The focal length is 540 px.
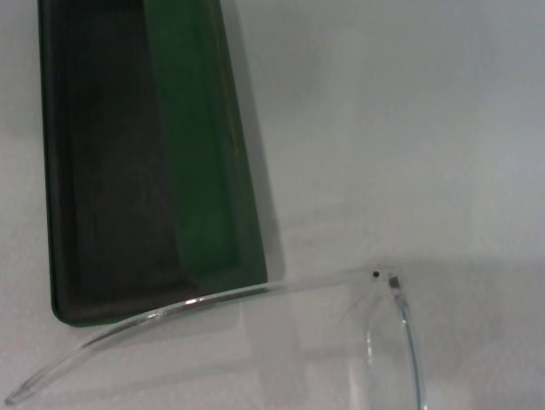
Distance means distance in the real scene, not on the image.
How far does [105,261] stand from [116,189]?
32 mm

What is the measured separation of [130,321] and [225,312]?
39mm

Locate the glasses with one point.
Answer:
(209, 301)

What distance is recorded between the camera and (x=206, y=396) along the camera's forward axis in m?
0.221

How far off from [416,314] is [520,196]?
8.3cm

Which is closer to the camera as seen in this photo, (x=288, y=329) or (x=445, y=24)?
(x=288, y=329)

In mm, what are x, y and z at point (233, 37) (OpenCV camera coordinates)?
(-20, -85, 275)

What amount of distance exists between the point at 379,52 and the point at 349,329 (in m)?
0.145

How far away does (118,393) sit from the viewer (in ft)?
0.709

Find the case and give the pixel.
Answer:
(199, 152)

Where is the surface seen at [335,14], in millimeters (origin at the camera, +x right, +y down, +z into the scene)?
(33, -102, 289)

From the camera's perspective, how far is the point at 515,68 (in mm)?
292

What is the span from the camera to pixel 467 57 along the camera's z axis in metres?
0.290

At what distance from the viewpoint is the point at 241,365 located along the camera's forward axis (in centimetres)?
22.6

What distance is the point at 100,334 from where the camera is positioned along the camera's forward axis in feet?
0.727

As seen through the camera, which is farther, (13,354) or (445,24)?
(445,24)

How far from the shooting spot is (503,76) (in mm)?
289

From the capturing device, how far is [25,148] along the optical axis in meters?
0.242
